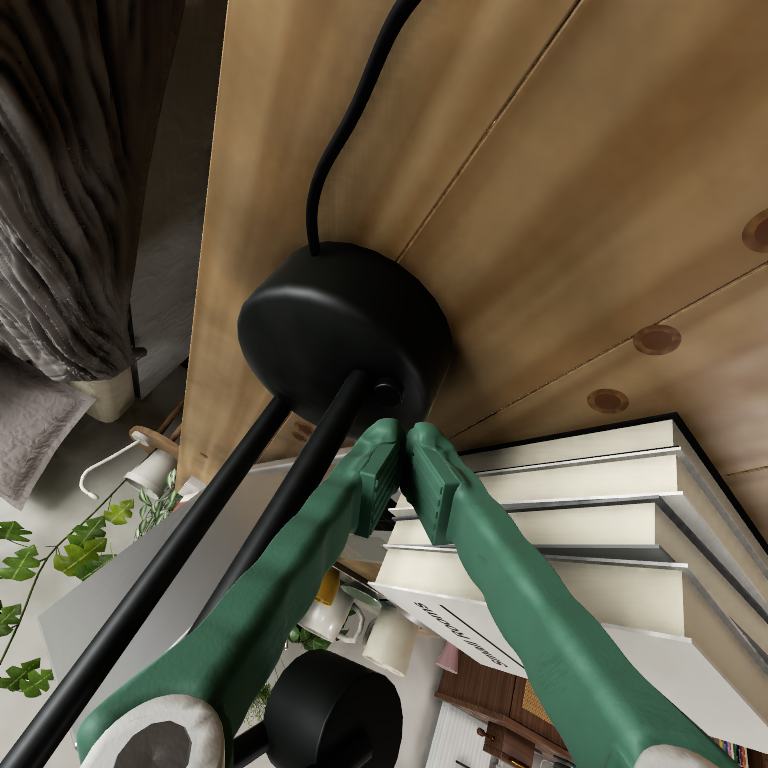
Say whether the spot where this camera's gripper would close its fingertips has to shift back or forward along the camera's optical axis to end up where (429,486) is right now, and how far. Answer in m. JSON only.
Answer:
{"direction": "back", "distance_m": 0.033}

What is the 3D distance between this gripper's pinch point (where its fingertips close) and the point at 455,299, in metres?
0.08

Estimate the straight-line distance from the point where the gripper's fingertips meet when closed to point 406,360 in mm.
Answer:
40

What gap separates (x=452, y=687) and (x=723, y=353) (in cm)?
211.9

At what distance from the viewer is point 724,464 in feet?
0.66

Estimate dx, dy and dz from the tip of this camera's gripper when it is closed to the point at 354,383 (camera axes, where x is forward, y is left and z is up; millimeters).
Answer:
(1, 21, 30)

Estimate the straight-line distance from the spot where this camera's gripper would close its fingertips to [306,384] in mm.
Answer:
62

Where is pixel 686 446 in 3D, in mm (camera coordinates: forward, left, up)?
(195, -145, -30)

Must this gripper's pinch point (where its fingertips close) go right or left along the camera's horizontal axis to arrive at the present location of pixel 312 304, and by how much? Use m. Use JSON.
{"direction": "left", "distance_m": 0.038}

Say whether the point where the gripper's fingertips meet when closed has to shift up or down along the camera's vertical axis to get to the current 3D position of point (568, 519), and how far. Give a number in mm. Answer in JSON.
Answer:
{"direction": "down", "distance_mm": 36}

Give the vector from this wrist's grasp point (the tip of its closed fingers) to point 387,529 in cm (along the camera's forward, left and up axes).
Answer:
(25.3, 0.4, -12.3)

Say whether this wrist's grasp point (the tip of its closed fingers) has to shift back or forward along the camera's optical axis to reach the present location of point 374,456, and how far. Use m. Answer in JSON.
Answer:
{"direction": "back", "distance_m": 0.031}

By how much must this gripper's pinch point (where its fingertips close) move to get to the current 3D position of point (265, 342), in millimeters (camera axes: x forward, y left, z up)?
(21, 65, 50)

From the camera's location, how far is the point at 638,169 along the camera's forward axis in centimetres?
12.9

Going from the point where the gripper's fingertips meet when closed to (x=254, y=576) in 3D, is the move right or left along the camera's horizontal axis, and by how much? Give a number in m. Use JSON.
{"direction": "left", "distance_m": 0.036}

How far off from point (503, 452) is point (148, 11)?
0.77 m

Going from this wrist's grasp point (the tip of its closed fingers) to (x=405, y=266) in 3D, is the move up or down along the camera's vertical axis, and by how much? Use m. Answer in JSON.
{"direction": "up", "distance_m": 0.085}

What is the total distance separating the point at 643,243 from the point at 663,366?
0.198ft

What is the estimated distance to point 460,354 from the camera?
219 millimetres

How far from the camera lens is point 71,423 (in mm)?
1411
